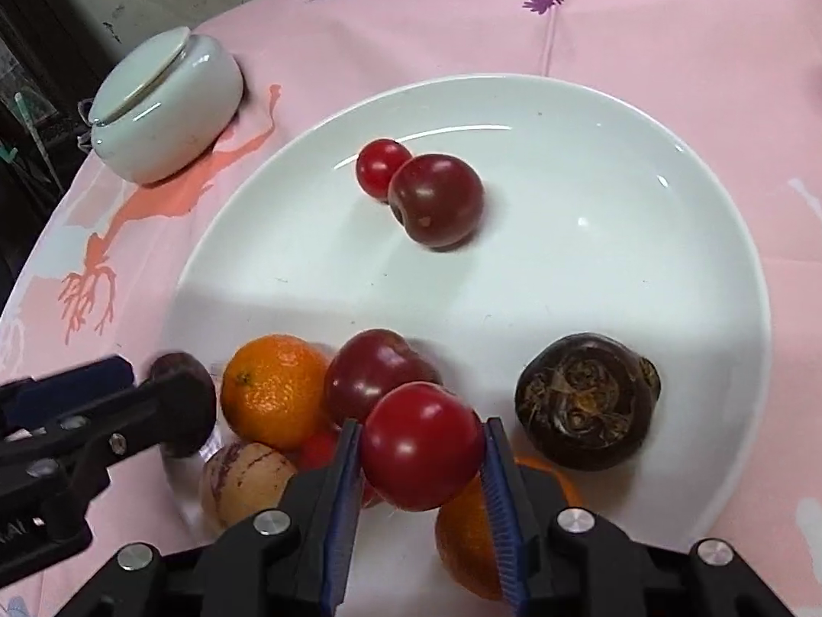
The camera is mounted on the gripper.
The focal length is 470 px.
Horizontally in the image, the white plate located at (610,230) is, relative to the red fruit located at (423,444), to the right.
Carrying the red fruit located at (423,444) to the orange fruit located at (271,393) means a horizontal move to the left in the frame.
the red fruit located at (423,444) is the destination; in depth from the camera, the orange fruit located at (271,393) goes closer
